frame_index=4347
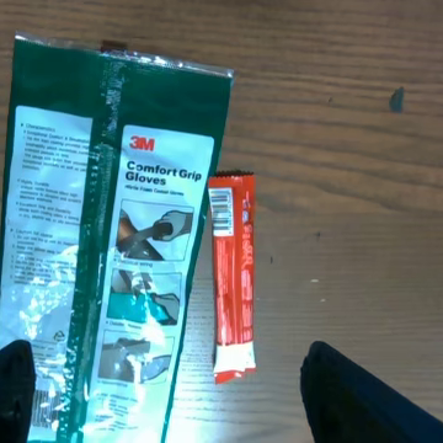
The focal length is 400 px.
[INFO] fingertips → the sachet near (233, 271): 195 mm
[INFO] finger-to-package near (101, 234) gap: 176 mm
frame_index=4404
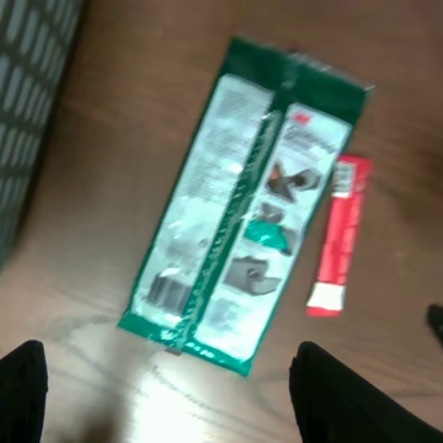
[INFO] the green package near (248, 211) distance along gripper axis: 272 mm
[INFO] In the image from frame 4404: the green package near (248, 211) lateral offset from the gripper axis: Right: 78 mm
